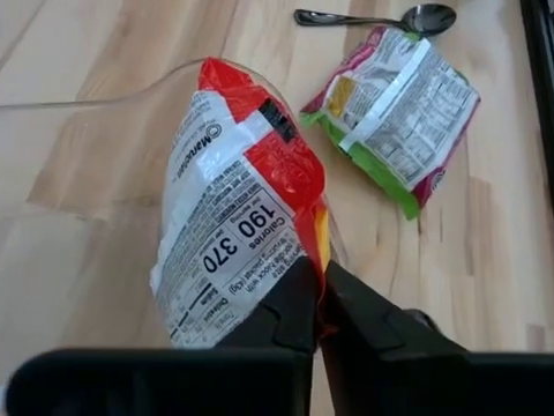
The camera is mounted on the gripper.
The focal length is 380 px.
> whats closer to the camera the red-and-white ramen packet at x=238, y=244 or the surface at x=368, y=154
The red-and-white ramen packet at x=238, y=244
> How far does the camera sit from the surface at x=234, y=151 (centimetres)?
11.1 centimetres
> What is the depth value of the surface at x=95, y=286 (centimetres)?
20.2 centimetres
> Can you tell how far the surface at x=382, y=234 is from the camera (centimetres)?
27.3 centimetres
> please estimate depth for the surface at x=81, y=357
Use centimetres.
3.4 centimetres
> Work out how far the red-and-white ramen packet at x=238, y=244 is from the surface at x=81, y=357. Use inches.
3.0 inches
